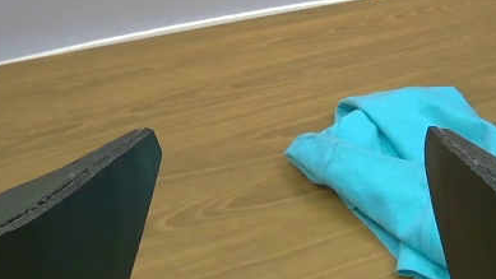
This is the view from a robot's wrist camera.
1. Measure the gap from the fingertips to the cloth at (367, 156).
31.4 cm
